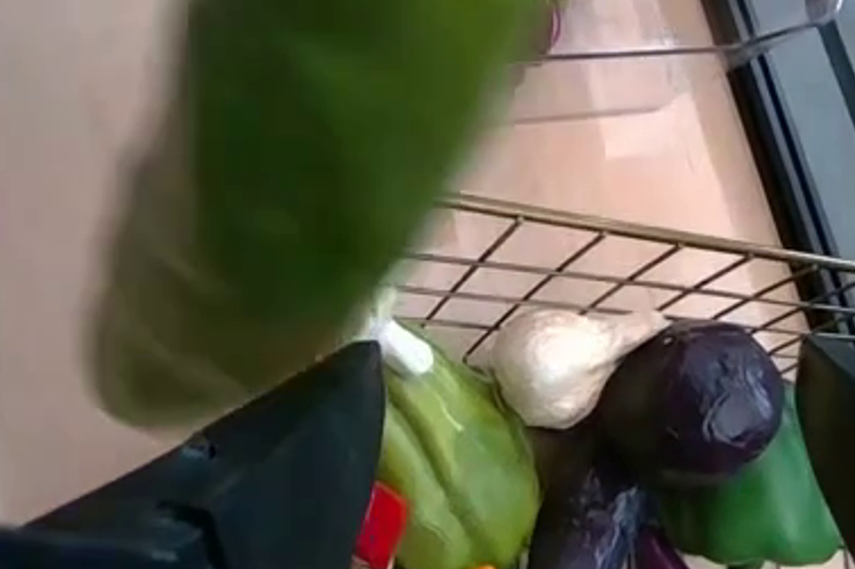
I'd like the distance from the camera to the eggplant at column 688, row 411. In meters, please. 0.260 meters.
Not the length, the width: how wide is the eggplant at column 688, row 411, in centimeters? 6.5 centimeters.
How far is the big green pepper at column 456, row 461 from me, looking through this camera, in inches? 10.1 inches.
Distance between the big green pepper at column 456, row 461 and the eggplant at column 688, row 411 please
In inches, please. 3.3 inches.
